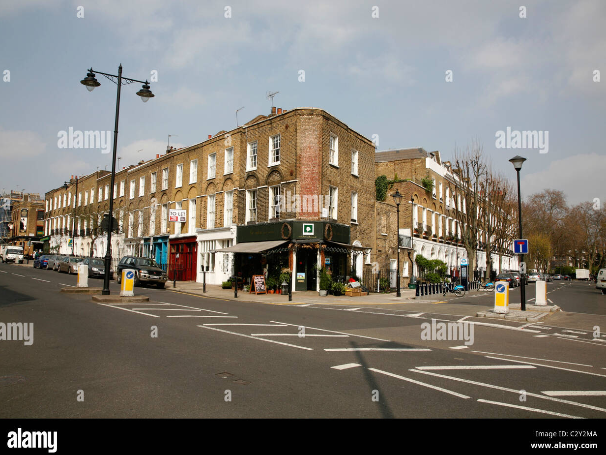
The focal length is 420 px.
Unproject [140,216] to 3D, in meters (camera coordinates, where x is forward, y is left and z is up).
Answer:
(39.53, 15.43, 1.08)

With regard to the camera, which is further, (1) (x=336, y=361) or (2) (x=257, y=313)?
(2) (x=257, y=313)

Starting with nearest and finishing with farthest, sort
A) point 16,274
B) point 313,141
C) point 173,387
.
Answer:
point 173,387
point 313,141
point 16,274

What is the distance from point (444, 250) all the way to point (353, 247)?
22362 millimetres

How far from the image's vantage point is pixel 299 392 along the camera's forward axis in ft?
17.6

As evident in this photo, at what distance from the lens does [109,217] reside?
16205 millimetres

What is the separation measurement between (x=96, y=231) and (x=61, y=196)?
2351 cm

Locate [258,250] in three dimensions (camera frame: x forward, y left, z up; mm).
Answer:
(23465, 2523, -1298)

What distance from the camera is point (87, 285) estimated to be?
59.9ft

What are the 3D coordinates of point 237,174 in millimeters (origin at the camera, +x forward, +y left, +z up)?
(29020, 4561, 3711)

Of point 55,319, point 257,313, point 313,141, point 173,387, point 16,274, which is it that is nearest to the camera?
point 173,387

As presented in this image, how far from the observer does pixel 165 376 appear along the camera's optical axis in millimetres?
5920

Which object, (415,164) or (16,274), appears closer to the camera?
(16,274)

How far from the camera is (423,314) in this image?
16120 millimetres

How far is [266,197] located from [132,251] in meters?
21.5

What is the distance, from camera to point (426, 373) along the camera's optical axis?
261 inches

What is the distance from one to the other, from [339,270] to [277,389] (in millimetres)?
21483

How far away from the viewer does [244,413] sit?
4.54 meters

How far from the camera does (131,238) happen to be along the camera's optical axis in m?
41.0

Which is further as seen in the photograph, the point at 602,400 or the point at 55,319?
the point at 55,319

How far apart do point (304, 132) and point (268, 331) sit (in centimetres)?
1694

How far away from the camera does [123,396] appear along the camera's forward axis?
5.06 m

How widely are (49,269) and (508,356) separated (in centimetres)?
4257
